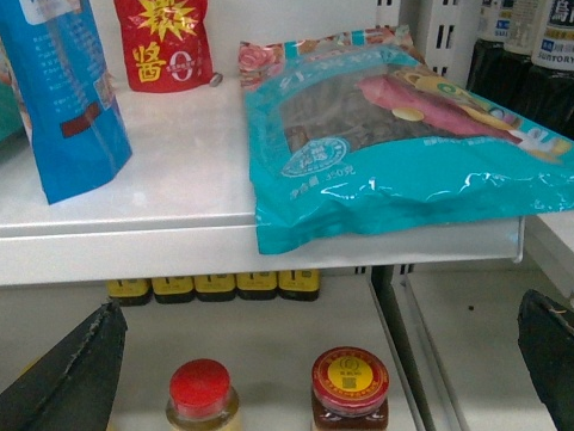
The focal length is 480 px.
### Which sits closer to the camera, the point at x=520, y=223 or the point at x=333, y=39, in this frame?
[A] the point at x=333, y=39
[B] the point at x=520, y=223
[B]

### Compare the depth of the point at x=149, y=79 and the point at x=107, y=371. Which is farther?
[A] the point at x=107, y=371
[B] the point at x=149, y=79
[B]

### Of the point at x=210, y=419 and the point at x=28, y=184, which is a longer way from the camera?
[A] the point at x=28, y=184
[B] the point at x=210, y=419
[B]

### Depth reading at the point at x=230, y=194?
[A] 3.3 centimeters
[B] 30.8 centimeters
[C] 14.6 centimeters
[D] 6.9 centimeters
[B]

